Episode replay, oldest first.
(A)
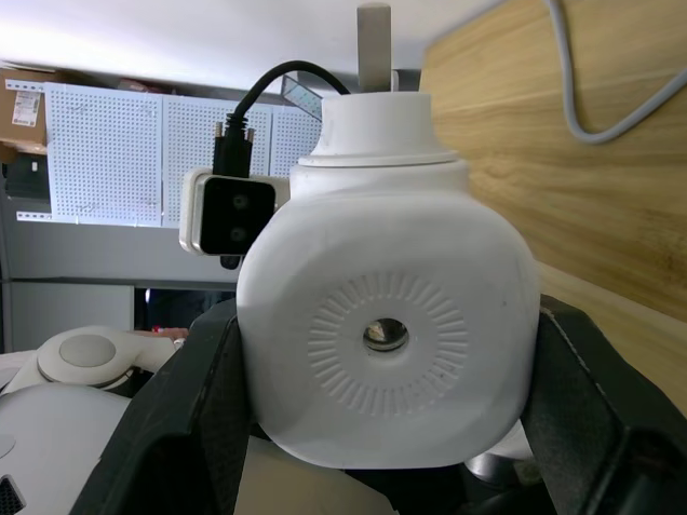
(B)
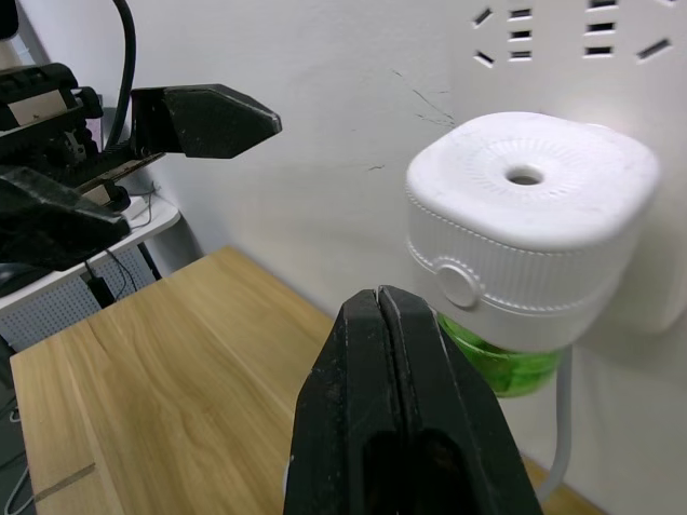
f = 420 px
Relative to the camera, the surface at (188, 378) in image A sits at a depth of 0.06 m.
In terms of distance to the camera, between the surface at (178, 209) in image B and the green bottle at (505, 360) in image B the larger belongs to the surface at (178, 209) in image B.
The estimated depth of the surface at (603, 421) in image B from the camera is 0.22 m.
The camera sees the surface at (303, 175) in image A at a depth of 0.08 m.
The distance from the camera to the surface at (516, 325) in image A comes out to 0.08 m.
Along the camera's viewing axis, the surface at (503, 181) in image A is 0.42 m out.
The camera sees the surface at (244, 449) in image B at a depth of 0.34 m.
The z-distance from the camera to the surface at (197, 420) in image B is 0.37 m.
